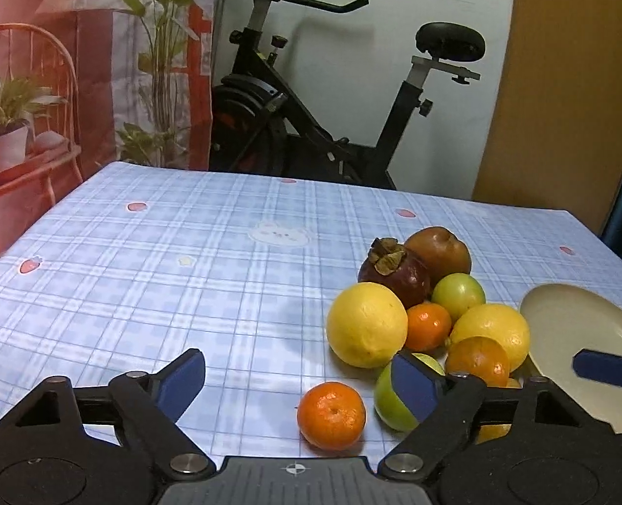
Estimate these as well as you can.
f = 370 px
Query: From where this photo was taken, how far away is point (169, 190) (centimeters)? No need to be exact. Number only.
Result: 46
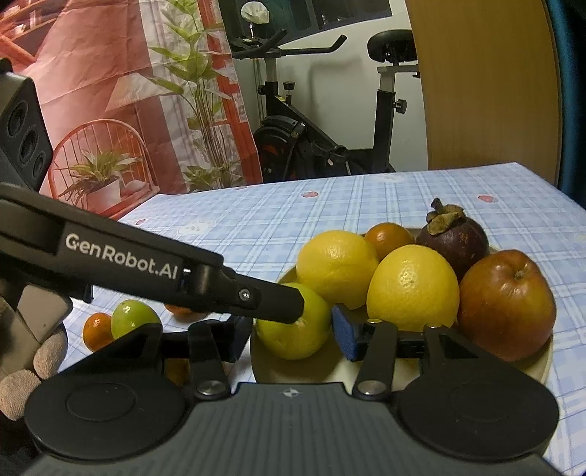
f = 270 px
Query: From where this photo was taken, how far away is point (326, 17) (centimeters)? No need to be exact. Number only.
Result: 110
